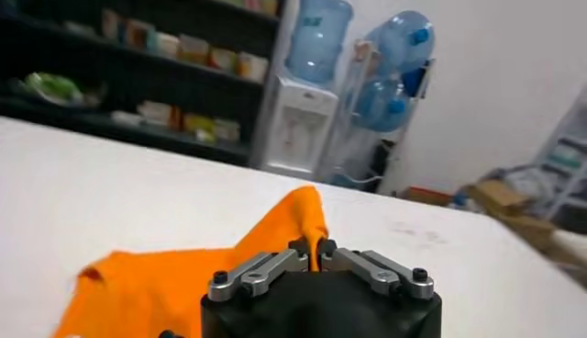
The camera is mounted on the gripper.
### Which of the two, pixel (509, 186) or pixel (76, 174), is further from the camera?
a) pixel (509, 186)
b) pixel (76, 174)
a

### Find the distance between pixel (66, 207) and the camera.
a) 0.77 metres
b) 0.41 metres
b

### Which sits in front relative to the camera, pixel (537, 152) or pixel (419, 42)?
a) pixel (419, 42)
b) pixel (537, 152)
a

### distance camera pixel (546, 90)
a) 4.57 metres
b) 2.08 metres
b

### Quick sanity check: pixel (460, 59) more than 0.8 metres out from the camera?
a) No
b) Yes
b

